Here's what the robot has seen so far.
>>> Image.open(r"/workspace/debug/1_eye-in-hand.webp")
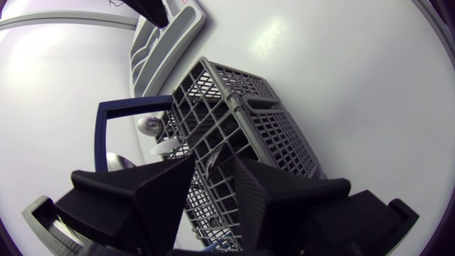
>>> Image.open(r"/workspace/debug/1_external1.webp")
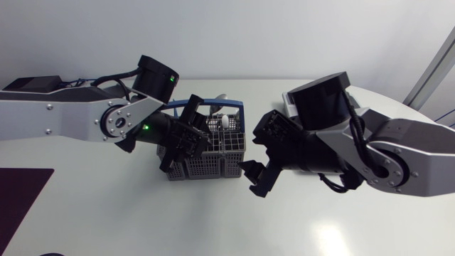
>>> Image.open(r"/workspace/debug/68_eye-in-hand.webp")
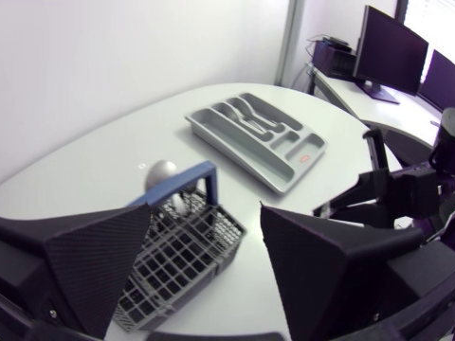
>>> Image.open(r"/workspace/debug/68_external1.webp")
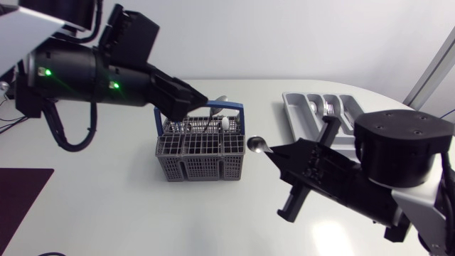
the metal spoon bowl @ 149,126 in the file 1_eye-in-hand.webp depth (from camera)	20.1 centimetres.
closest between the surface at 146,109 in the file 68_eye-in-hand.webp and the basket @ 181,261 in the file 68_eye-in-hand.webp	The basket @ 181,261 in the file 68_eye-in-hand.webp.
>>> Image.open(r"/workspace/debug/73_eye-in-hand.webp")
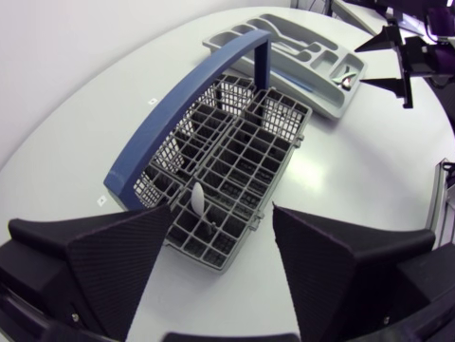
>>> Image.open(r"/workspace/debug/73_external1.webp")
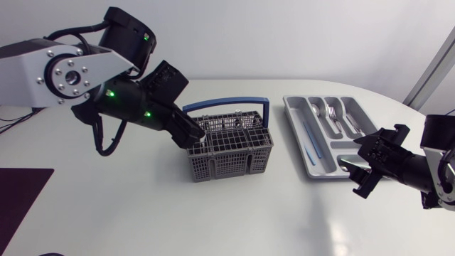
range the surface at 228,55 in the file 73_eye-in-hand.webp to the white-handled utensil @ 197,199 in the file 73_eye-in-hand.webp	12.0 centimetres.
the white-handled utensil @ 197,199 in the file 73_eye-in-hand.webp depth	18.2 centimetres.
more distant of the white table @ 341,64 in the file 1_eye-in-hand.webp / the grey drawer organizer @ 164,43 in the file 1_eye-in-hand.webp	The grey drawer organizer.
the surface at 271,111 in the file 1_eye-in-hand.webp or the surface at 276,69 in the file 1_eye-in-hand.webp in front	The surface at 271,111 in the file 1_eye-in-hand.webp.
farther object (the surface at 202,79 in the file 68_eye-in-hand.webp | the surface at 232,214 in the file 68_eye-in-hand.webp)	The surface at 202,79 in the file 68_eye-in-hand.webp.
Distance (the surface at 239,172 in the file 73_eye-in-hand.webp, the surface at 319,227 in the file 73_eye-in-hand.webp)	14.9 centimetres.
